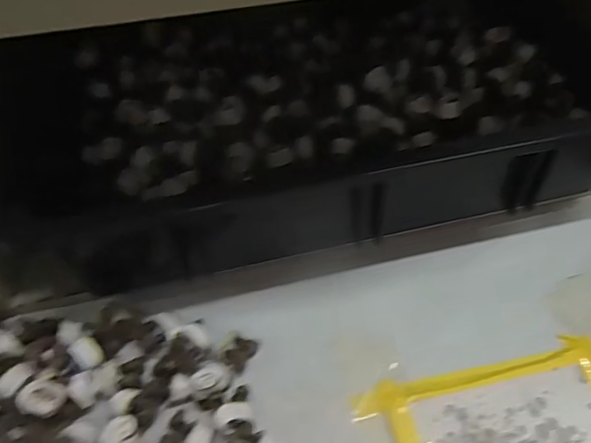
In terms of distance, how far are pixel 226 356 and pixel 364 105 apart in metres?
0.220

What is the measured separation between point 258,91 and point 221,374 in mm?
226

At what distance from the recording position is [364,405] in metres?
0.317

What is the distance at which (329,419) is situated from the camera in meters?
0.311

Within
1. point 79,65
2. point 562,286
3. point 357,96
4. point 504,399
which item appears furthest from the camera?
point 79,65

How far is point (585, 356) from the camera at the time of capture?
0.327m

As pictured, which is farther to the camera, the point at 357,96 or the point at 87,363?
the point at 357,96

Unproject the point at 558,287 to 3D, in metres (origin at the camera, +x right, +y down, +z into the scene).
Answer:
(0.200, 0.050, 0.363)

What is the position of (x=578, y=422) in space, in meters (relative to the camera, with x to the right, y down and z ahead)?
(0.179, 0.127, 0.299)

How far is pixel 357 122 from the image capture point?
0.398 metres

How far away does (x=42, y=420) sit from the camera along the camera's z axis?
1.019 feet

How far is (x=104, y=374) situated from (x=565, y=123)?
37.7 cm

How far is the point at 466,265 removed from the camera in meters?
0.360

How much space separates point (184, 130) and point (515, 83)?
0.923 ft

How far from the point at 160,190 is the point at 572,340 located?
0.317 meters

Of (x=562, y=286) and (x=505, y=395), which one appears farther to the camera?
(x=562, y=286)

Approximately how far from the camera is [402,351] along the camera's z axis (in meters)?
0.337

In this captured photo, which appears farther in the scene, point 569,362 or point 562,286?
point 562,286

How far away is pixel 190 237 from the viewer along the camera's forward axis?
14.64 inches

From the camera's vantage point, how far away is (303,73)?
43.2cm

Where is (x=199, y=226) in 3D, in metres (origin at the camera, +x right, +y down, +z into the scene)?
(-0.069, 0.004, 0.374)

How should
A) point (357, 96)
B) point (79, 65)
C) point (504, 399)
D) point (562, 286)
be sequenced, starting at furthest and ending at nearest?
point (79, 65)
point (357, 96)
point (562, 286)
point (504, 399)

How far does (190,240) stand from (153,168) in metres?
0.064
